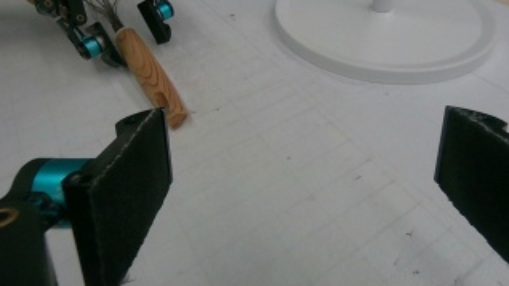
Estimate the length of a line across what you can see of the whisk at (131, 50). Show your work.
Real size ≈ 3.3 cm
Endpoints: (110, 63), (145, 43)
Size in the image = √((145 − 110)² + (63 − 43)²) = 40 px
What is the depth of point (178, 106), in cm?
24.3
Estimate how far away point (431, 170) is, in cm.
21.2
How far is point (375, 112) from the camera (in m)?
0.250
